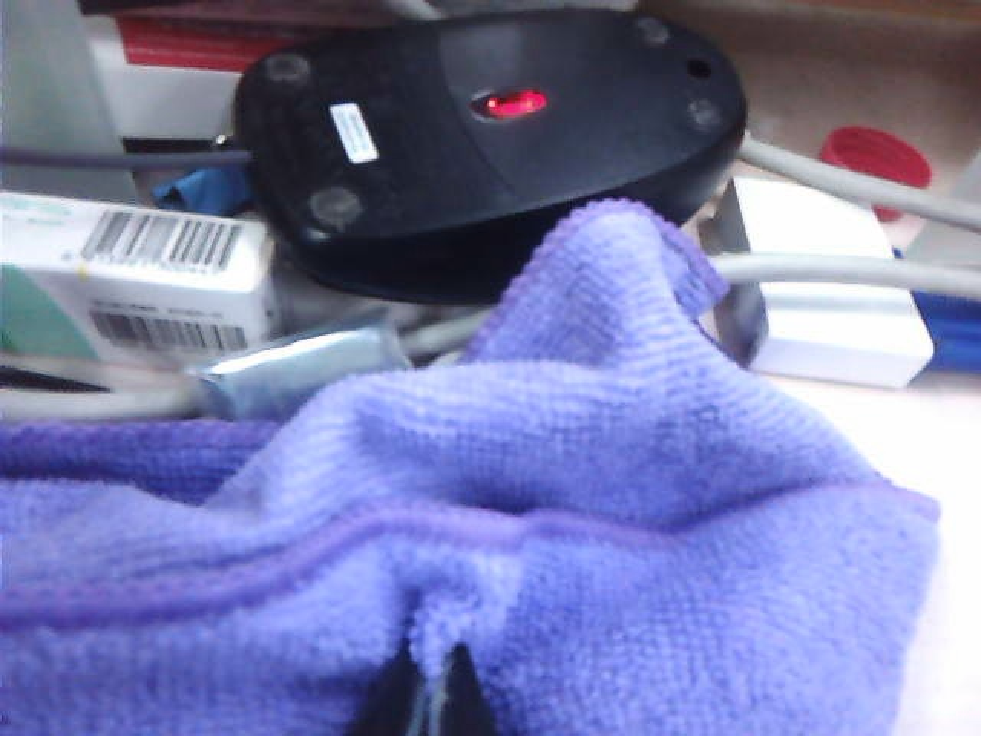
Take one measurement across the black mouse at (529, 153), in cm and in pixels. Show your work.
Real size ≈ 10.3 cm
Edges: (251, 186), (745, 128)
Size in the image = √((745 - 251)² + (186 - 128)²) = 497 px
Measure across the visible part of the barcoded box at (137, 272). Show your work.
Real size ≈ 3.0 cm
Edges: (127, 365), (144, 209)
Size in the image = √((144 - 127)² + (365 - 209)²) = 157 px
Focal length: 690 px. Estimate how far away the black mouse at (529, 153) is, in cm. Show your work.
Depth = focal length · real size / size in the image = 690 · 10.3 / 497 = 14.3 cm
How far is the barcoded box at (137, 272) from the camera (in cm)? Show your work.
Depth = focal length · real size / size in the image = 690 · 3.0 / 157 = 13.2 cm
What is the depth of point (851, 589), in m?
0.095
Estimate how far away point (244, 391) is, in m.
0.126
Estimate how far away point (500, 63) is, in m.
0.145
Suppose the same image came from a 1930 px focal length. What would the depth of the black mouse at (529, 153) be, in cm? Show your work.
Depth = focal length · real size / size in the image = 1930 · 10.3 / 497 = 40.0 cm
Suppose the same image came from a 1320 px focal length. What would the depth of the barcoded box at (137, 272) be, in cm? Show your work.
Depth = focal length · real size / size in the image = 1320 · 3.0 / 157 = 25.2 cm
